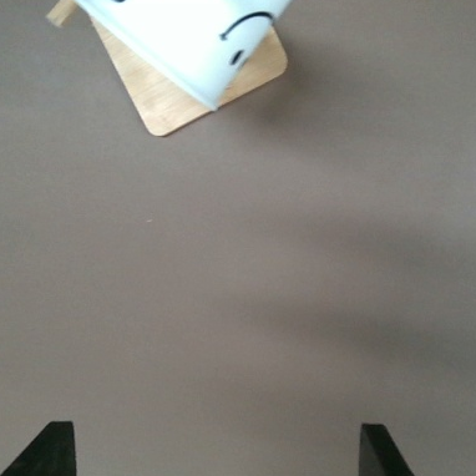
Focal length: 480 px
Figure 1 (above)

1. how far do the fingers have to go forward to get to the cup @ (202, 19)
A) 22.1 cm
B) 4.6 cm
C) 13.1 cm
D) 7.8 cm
D)
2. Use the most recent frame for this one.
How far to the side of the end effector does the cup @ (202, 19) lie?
1.1 cm left
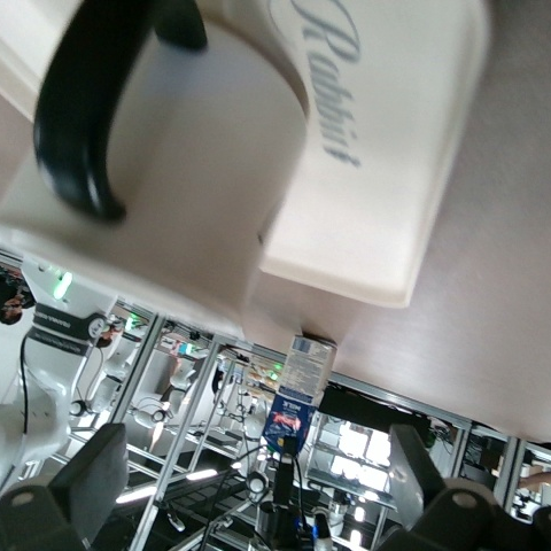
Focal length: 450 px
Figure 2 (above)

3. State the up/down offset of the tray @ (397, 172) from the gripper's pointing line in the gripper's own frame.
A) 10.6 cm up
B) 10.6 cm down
A)
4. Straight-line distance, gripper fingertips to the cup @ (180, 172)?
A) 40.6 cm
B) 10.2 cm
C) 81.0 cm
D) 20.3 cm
B)
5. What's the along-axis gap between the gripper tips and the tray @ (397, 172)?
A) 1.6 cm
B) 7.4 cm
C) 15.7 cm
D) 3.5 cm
D)
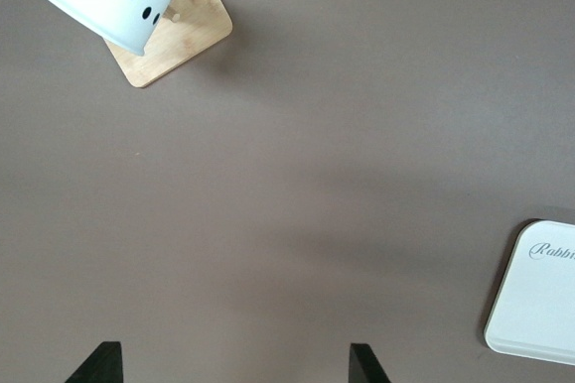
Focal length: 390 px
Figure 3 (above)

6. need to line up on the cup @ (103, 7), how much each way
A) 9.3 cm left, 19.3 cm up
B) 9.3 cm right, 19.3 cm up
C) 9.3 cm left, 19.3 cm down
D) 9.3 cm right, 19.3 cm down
A)
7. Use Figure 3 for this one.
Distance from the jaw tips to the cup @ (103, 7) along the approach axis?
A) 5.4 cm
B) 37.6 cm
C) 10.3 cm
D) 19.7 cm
C)
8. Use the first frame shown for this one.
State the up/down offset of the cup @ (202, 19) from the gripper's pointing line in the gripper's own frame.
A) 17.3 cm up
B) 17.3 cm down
A)
